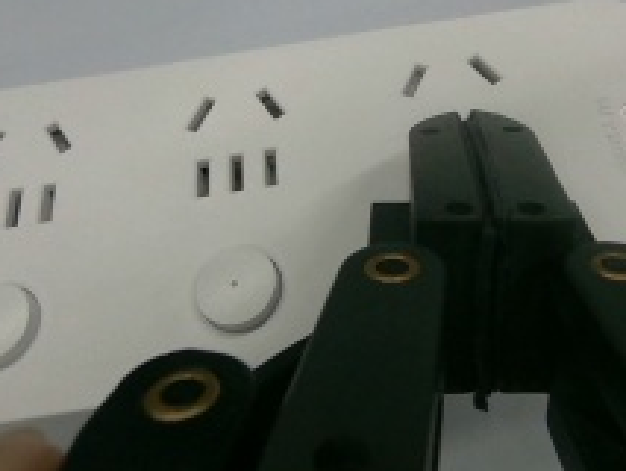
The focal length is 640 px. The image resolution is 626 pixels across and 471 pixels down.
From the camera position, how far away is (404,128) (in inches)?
4.62

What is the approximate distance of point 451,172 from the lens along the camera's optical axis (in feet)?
0.292

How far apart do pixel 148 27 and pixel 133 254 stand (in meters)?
0.100

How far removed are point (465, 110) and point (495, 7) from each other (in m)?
0.072

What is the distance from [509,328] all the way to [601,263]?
0.60 inches

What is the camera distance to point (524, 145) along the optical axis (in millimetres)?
92

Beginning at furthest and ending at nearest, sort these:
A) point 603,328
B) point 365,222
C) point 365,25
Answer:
point 365,25, point 365,222, point 603,328

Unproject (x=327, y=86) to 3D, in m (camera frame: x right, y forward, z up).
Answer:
(0.003, 0.125, 0.029)

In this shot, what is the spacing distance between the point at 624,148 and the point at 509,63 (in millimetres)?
28

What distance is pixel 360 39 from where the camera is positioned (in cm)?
12.8

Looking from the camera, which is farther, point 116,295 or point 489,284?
point 116,295

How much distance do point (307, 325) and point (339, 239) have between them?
0.016 metres

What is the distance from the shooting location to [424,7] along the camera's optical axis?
0.176 meters

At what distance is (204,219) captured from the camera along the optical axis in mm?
119

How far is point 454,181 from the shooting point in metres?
0.087

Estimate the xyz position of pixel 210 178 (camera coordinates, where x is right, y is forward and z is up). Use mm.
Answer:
(-18, 123, 11)

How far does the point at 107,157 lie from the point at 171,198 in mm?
17

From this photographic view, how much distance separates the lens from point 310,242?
4.43 inches

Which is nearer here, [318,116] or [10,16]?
[318,116]

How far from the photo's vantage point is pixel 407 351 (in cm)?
6.3

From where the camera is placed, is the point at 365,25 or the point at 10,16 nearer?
the point at 365,25

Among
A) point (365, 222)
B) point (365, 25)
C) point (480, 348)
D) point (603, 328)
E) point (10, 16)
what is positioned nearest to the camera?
point (603, 328)

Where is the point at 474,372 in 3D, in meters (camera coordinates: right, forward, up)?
(0.022, 0.085, -0.019)
